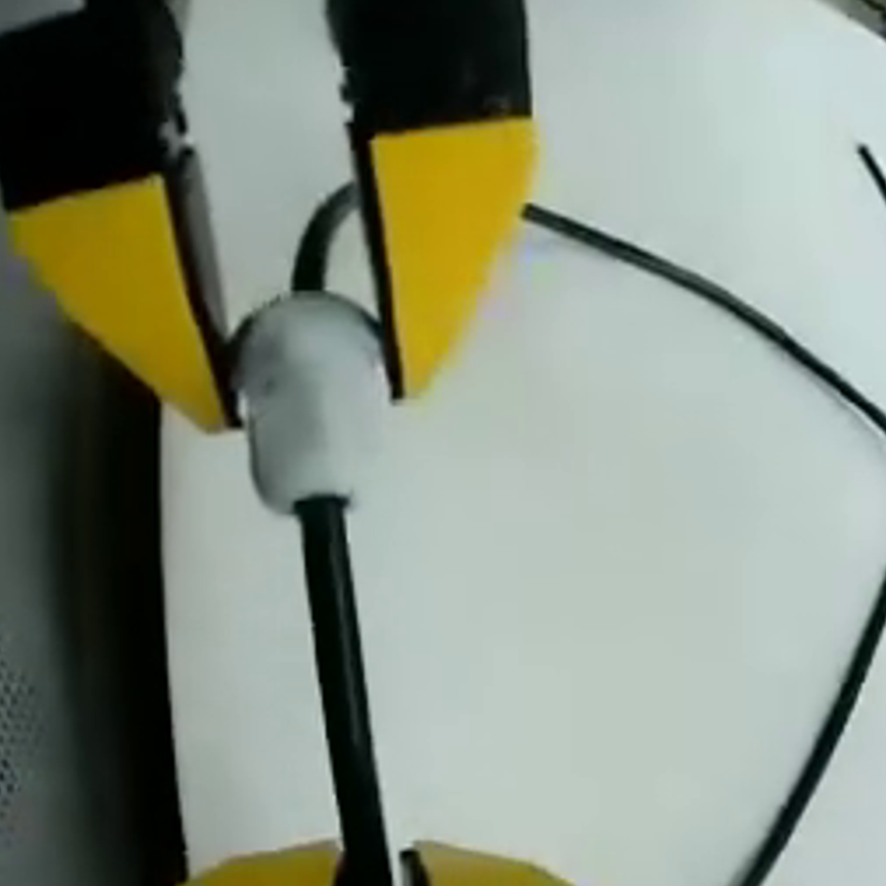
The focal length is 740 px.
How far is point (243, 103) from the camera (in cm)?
22.6
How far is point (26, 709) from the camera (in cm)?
16.4
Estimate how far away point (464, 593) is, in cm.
19.8
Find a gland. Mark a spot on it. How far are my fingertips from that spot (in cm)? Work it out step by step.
Where the fingertips would meet: at (417, 861), depth ≈ 12.5 cm
Gland: at (295, 400), depth ≈ 9.7 cm
Ahead = object depth - fingertip depth = 9.7 - 12.5 = -2.8 cm
Right of the fingertips ≈ -1.7 cm
Down from the fingertips ≈ -7.8 cm
Straight-line distance = √(ahead² + right² + down²) = √((-2.8)² + (-1.7)² + (-7.8)²) = 8.5 cm
